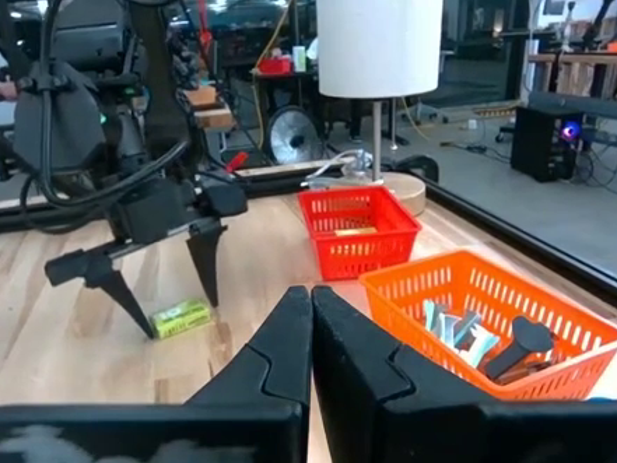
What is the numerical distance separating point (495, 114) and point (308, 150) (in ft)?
7.314

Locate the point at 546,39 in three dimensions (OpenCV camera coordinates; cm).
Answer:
(190.6, -154.1, 378.8)

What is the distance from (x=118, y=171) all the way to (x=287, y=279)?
0.219 metres

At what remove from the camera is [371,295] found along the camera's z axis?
36.5 cm

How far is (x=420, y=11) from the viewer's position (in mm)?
545

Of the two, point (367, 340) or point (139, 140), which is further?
point (139, 140)

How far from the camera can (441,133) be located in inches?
197.89

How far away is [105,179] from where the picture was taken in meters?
0.352

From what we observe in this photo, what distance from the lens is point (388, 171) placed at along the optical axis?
792 millimetres

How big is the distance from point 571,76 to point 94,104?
168.89 inches

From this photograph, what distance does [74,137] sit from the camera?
301 millimetres

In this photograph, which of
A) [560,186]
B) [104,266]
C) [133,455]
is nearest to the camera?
[133,455]

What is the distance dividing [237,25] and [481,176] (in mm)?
2384

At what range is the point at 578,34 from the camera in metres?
3.523

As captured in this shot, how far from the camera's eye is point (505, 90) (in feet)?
14.770

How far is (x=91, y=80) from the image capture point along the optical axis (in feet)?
1.151

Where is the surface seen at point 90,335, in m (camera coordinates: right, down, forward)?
(-0.207, 0.098, 0.414)

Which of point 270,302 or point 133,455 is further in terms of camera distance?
point 270,302

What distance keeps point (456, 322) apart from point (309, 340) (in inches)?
12.64

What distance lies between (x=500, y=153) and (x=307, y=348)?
188.78 inches

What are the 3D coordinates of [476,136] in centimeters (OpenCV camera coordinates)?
(172.7, -98.3, 483.4)

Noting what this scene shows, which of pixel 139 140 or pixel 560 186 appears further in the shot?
pixel 560 186

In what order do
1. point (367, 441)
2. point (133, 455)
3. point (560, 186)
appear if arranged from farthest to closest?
point (560, 186) > point (367, 441) > point (133, 455)
